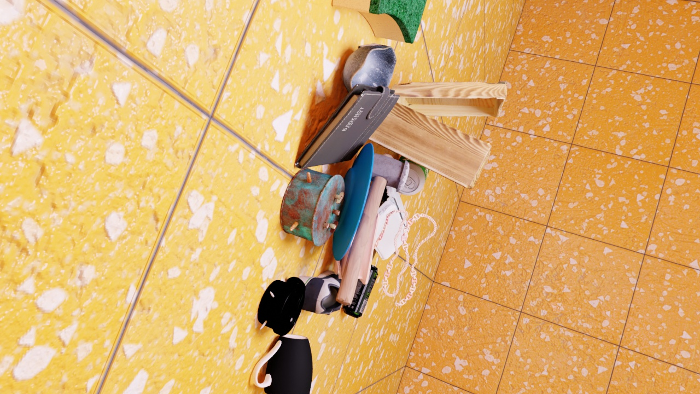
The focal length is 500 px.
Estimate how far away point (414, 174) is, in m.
1.270
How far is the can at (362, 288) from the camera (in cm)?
128.6
